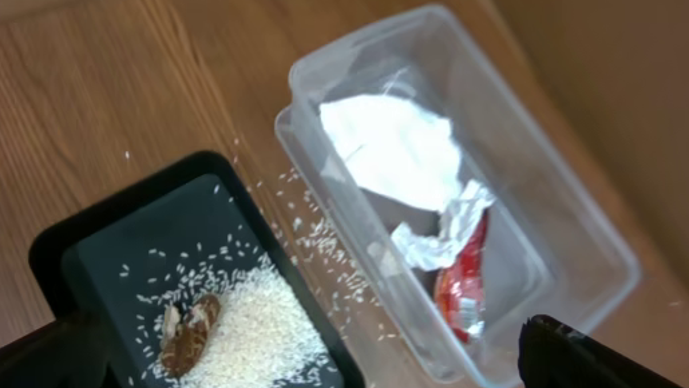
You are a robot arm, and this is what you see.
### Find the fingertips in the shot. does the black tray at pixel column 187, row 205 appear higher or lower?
In the shot, the black tray at pixel column 187, row 205 appears higher than the fingertips.

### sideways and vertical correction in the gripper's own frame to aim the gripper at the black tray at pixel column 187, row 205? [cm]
Go 12.7 cm to the left and 14.0 cm down.

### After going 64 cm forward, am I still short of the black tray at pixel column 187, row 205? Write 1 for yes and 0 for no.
0

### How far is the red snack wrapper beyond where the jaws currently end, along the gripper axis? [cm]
26.7 cm from the fingertips.

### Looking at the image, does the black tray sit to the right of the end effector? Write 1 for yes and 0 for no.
0

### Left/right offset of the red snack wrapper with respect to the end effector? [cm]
That's 14.1 cm to the right.

